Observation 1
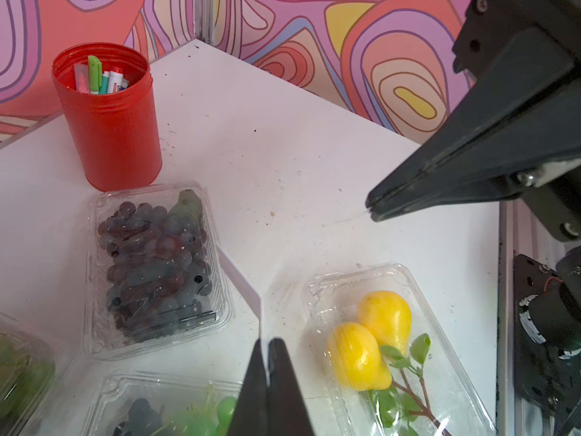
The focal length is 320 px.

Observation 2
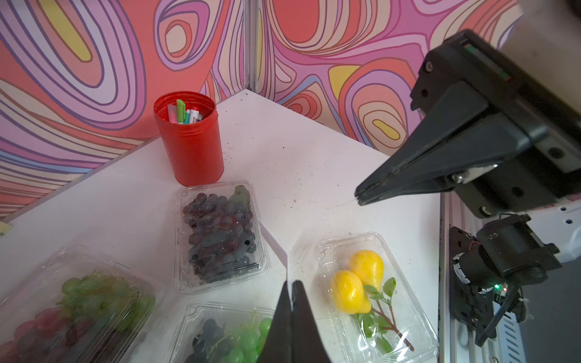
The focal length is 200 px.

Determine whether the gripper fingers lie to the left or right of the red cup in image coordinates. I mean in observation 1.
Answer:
Right
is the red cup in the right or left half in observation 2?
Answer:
Left
